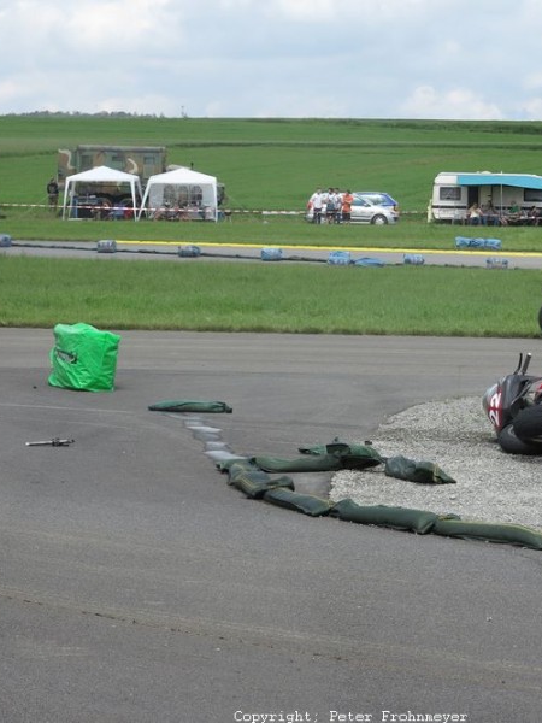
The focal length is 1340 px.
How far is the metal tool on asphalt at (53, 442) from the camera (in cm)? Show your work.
Edge pixels: (25, 442), (75, 442)
Actual size ≈ 39.3 cm
Size in the image = 75 - 25 = 50 px
Depth = focal length * actual size / size in the image = 1340 * 39.3 / 50 = 1053.2 cm
